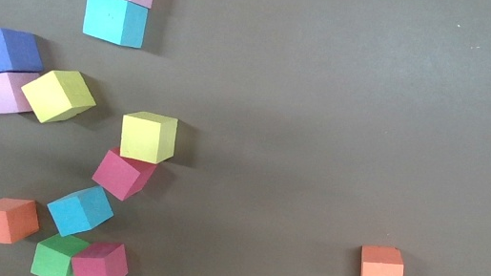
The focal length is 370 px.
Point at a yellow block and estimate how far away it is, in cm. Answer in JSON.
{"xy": [149, 134], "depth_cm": 54.3}
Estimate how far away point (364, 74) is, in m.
0.545
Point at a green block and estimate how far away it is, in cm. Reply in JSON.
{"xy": [51, 265], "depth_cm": 61.4}
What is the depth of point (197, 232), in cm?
63.7
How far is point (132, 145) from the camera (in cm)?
55.0
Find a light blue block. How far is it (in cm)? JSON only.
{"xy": [115, 19], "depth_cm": 51.1}
